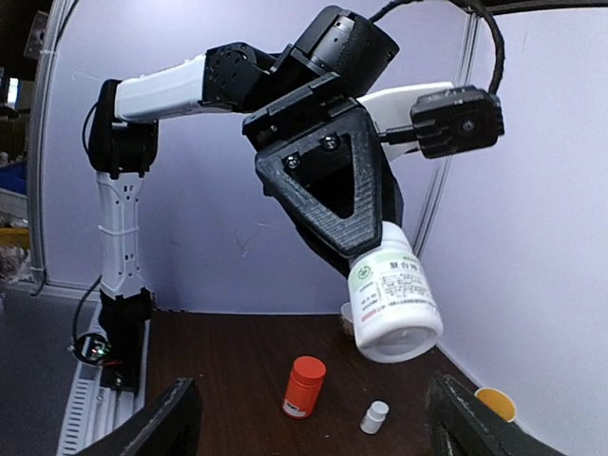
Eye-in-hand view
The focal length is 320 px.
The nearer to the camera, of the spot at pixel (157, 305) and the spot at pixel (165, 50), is the spot at pixel (165, 50).
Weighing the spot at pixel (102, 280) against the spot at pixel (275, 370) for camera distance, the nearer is the spot at pixel (102, 280).
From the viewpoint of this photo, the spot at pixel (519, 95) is 637mm away.
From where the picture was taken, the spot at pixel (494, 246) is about 698mm away.
